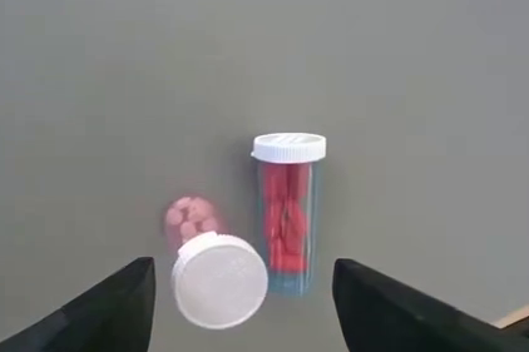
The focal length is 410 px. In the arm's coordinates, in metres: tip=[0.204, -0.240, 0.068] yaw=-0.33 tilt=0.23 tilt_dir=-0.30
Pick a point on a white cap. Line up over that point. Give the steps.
White cap: at (218, 269)
Going straight down, the gripper lands at: (246, 274)
Gap right in the picture ~ -0.008 m
Gap up in the picture ~ 0.002 m
Picture right, in the arm's axes = (cos(yaw), sin(yaw)) = (cos(-0.33), sin(-0.33)) = (0.946, -0.324)
Picture up, in the arm's axes = (-sin(yaw), cos(yaw)) = (0.324, 0.946)
Move = gap right * picture right + gap up * picture up = -0.008 * (0.946, -0.324) + 0.002 * (0.324, 0.946) = (-0.007, 0.004) m
Target = tip + move = (0.204, -0.240) + (-0.007, 0.004) = (0.197, -0.236) m
Distance to move = sqrt((-0.007)**2 + 0.004**2) = 0.008 m
Lined up to begin with (within 0.02 m)? 0.008 < 0.02, so yes
